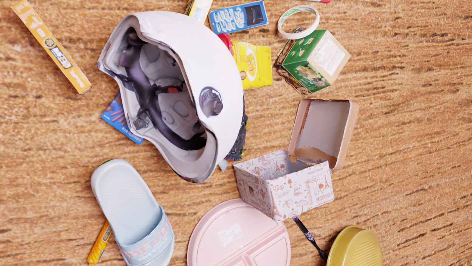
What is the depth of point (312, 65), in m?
0.66
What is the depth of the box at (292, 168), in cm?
67.0
